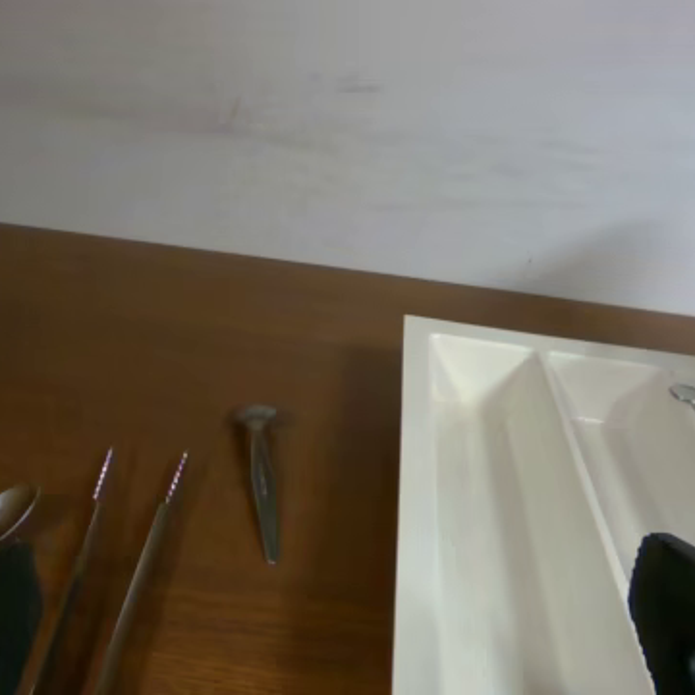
- For this image, determine the depth of the spoon at (0, 514). [centimeters]
- ~30.5cm.
- On which side, left or right, of the fingers is the spoon at (0, 514)?
- Left.
